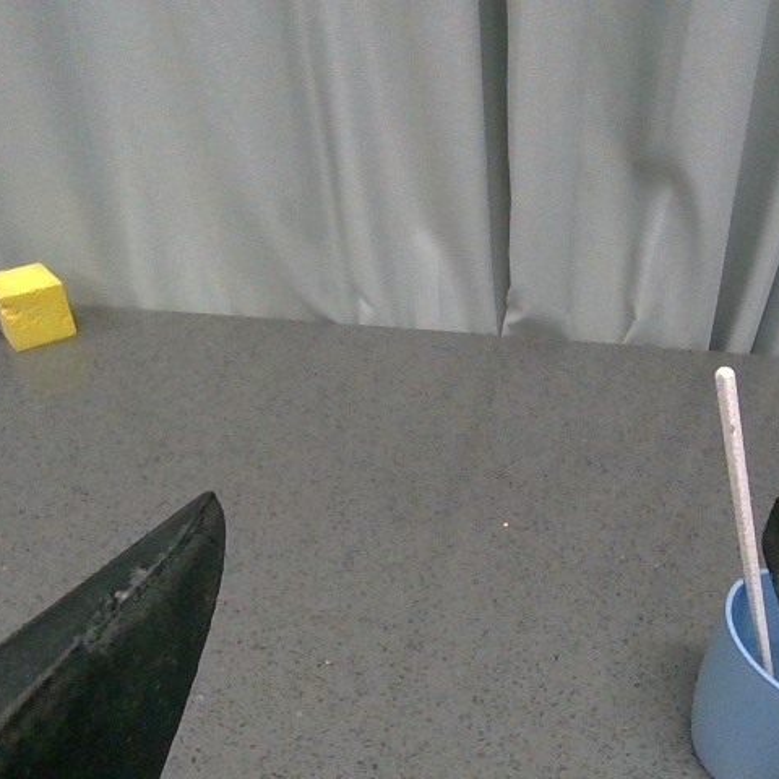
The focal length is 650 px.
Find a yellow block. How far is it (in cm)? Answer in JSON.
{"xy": [31, 307], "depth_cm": 62.9}
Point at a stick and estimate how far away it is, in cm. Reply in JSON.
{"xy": [740, 505], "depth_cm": 27.4}
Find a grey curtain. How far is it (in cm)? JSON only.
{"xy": [401, 163], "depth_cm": 61.8}
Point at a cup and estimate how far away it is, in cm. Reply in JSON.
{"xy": [757, 700], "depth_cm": 27.3}
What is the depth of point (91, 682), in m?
0.065
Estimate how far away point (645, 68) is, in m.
0.575
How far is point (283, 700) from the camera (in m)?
0.348
